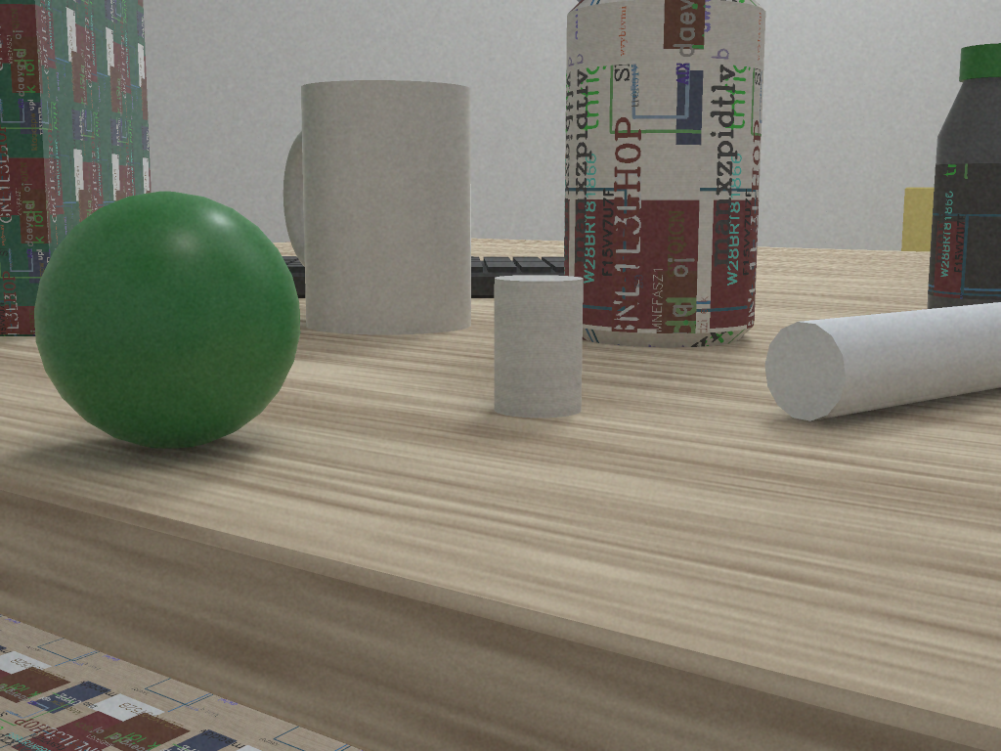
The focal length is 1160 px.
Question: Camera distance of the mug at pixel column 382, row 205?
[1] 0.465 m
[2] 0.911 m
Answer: [1]

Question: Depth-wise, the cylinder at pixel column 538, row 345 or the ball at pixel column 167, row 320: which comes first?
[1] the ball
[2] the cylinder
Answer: [1]

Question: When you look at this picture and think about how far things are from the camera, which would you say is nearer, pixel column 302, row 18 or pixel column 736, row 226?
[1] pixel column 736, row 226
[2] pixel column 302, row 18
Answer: [1]

